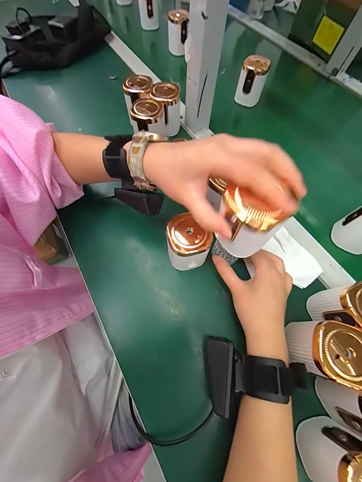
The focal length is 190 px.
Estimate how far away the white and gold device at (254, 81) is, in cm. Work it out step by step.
Edges: (260, 55), (243, 106)
True span ≈ 12.2 cm
Span in pixels = √((260 − 243)² + (106 − 55)²) = 54 px
Distance from the camera = focal length × true span ÷ span in pixels = 190 × 12.2 ÷ 54 = 42.9 cm
